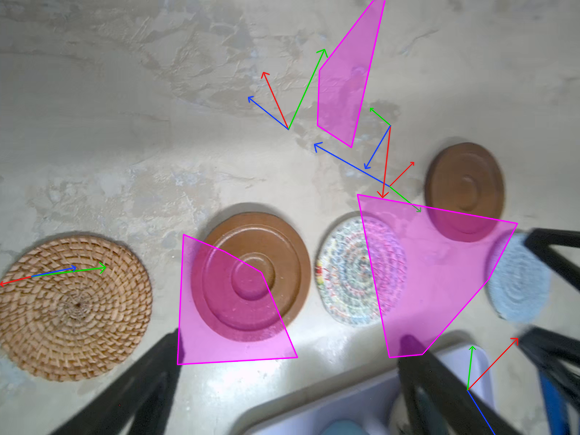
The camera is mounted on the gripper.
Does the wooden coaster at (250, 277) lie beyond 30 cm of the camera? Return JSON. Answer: {"value": false}
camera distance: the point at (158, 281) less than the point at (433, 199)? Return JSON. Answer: {"value": true}
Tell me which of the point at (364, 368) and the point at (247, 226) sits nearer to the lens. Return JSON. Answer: {"value": "point at (247, 226)"}
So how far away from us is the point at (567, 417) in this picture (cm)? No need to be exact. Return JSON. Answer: {"value_cm": 31}
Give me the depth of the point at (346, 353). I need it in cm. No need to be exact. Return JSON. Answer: {"value_cm": 25}
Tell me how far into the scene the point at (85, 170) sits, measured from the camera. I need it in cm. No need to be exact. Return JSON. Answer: {"value_cm": 19}
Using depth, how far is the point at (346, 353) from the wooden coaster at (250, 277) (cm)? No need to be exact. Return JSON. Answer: {"value_cm": 13}
